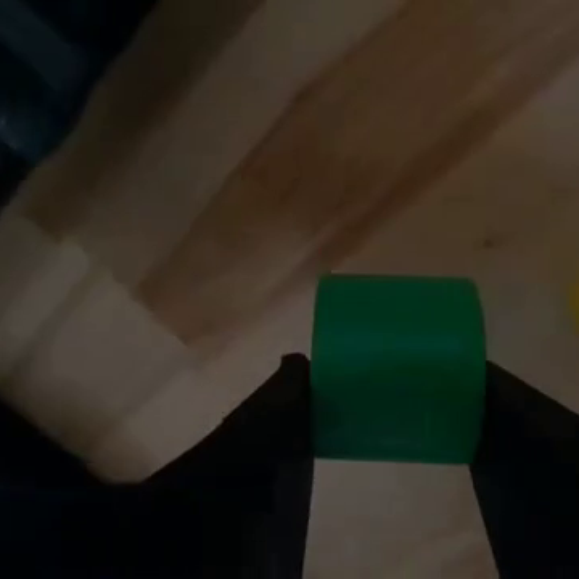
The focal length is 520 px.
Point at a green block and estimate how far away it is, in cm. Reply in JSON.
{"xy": [399, 344], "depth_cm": 8.8}
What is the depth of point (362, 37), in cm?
10.1
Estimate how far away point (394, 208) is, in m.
0.11
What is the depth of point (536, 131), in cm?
10.4
